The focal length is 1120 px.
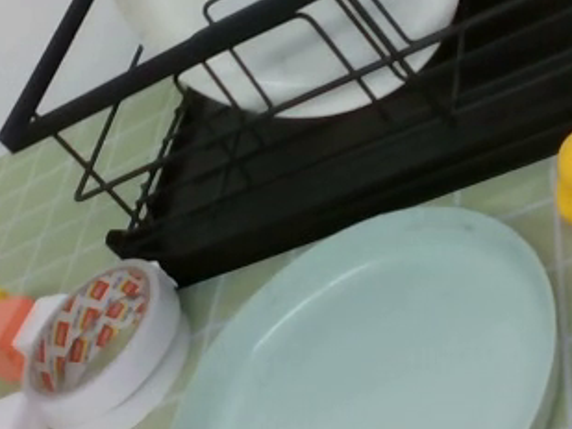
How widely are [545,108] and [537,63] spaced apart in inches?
1.06

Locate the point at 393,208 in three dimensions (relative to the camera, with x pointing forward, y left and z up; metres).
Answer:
(0.547, -0.052, 0.003)

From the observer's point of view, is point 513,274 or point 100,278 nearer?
point 513,274

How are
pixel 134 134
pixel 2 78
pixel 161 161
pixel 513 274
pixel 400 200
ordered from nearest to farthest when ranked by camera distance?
pixel 513 274 → pixel 400 200 → pixel 161 161 → pixel 134 134 → pixel 2 78

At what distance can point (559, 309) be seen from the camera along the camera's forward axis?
0.44 meters

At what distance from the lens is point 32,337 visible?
2.052 ft

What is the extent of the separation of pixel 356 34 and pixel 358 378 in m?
0.19

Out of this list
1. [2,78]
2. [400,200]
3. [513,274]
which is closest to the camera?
[513,274]

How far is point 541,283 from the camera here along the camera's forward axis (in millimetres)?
444

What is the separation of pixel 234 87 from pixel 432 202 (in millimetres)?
139

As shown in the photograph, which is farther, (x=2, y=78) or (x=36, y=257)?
(x=2, y=78)

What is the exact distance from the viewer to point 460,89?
54.2cm

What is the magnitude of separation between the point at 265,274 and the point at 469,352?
15.0 centimetres

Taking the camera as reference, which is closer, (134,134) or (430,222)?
(430,222)

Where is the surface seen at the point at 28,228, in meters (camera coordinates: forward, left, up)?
(0.782, 0.180, -0.010)

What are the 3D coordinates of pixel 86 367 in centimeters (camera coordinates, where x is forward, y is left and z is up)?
(57.3, 10.3, -7.8)

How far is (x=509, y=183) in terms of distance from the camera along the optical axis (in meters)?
0.51

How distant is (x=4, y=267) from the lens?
767 mm

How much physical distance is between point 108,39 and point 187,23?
27.8 centimetres

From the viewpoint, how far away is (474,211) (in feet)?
1.61

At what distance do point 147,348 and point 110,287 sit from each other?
0.06 meters

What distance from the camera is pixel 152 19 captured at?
603 millimetres

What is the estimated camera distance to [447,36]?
0.51 meters
